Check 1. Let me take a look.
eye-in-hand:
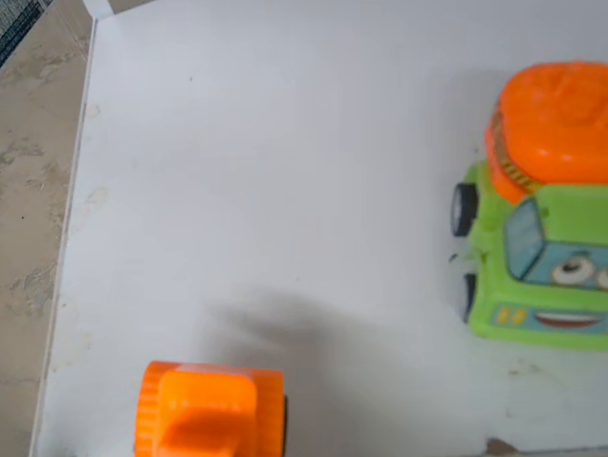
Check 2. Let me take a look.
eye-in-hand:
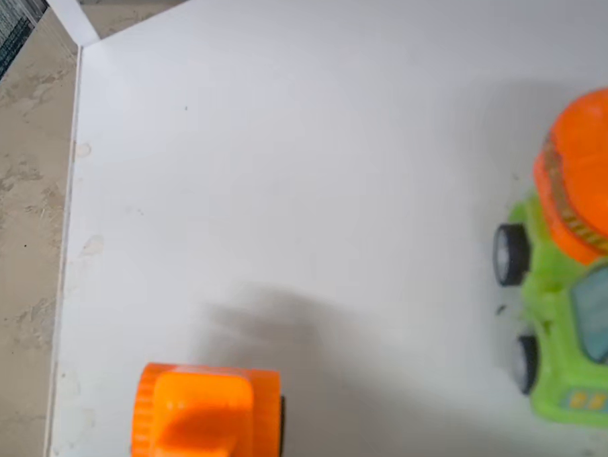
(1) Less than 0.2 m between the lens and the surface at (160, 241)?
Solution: Yes.
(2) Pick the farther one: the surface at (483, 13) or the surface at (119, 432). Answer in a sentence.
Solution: Looking at the surface at (483, 13) and the surface at (119, 432), the one further back is the surface at (483, 13).
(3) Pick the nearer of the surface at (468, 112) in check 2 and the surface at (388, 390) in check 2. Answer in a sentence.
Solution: Of the surface at (468, 112) in check 2 and the surface at (388, 390) in check 2, the shallower in depth is the surface at (388, 390) in check 2.
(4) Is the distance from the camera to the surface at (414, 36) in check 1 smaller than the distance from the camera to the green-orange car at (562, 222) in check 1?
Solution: No.
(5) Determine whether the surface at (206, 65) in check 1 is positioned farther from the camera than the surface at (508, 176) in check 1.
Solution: Yes.
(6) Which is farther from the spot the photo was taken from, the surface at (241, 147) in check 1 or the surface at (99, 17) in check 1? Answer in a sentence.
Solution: Of the surface at (241, 147) in check 1 and the surface at (99, 17) in check 1, the one farther from the camera is the surface at (99, 17) in check 1.
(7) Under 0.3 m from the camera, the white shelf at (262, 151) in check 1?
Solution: Yes.
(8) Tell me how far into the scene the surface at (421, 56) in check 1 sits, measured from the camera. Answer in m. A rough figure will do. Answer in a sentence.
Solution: The camera is separated from the surface at (421, 56) in check 1 by 0.17 m.
